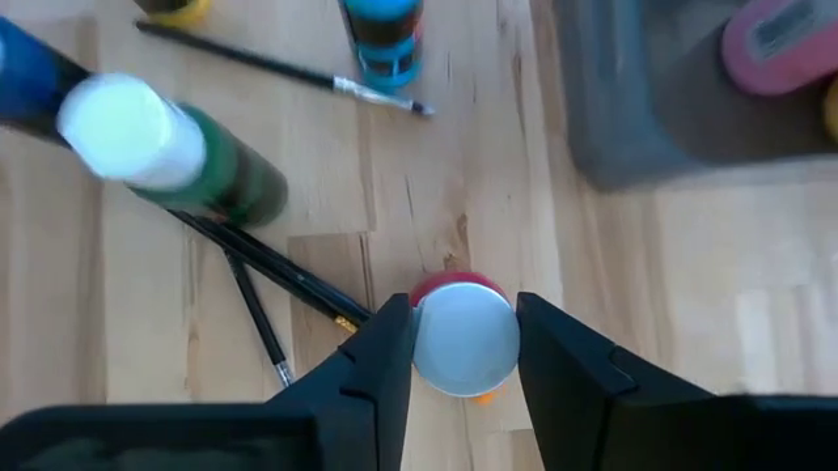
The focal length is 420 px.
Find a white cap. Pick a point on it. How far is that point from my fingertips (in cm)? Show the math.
Where the fingertips would meet: pixel (468, 307), depth ~ 10.9 cm
White cap: pixel (135, 138), depth ~ 11.0 cm
Forward = object depth - fingertip depth = 11.0 - 10.9 = 0.1 cm
Right of the fingertips ~ -8.8 cm
Down from the fingertips ~ -4.4 cm
Distance = sqrt(forward**2 + right**2 + down**2) = sqrt(0.1**2 + (-8.8)**2 + (-4.4)**2) = 9.8 cm
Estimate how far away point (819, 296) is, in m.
0.211
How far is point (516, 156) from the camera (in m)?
0.213
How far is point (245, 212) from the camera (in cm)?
17.5
